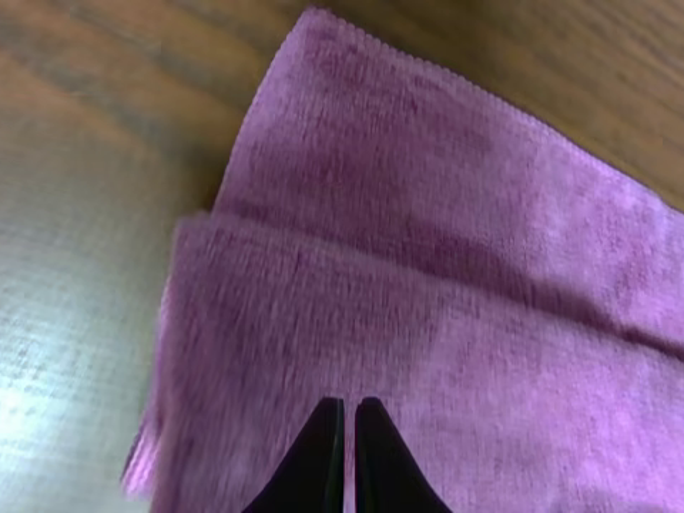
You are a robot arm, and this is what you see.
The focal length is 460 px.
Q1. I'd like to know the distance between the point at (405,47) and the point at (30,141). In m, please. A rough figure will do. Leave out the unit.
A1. 0.11

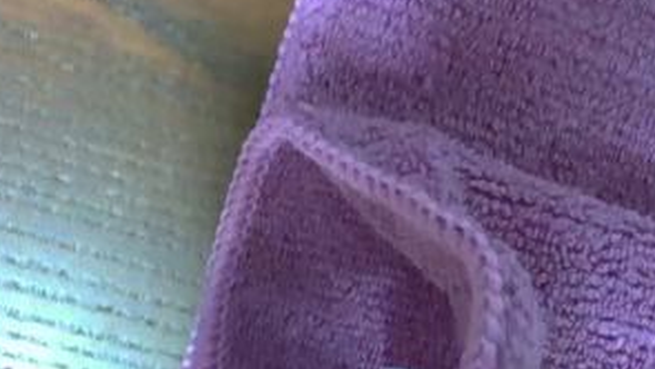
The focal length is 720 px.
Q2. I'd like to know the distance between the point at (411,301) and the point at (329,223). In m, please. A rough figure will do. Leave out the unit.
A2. 0.02

